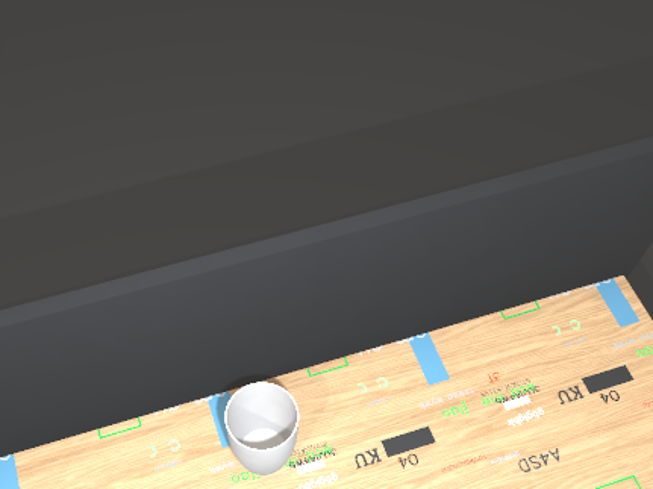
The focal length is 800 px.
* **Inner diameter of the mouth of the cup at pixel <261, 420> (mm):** 85
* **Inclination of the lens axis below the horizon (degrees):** 55
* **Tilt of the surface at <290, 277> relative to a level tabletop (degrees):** 90
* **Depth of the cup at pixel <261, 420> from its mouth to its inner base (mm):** 119
